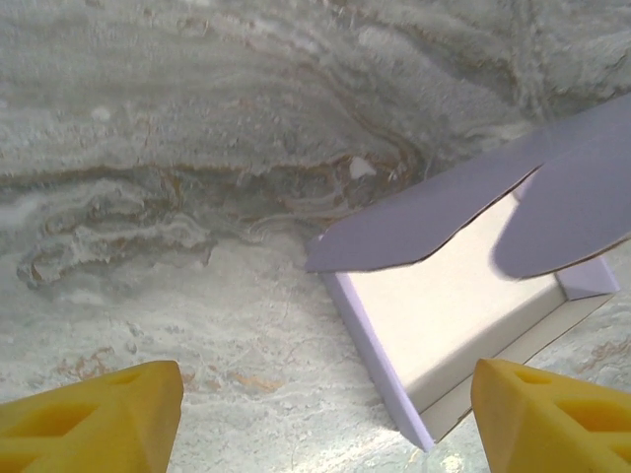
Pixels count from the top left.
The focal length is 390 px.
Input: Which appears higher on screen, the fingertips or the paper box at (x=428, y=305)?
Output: The paper box at (x=428, y=305).
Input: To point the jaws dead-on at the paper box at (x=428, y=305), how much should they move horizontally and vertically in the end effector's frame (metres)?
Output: Right: 0.077 metres, down: 0.098 metres.
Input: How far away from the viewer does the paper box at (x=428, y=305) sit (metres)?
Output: 0.287 metres.
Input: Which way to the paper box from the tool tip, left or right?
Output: Right.
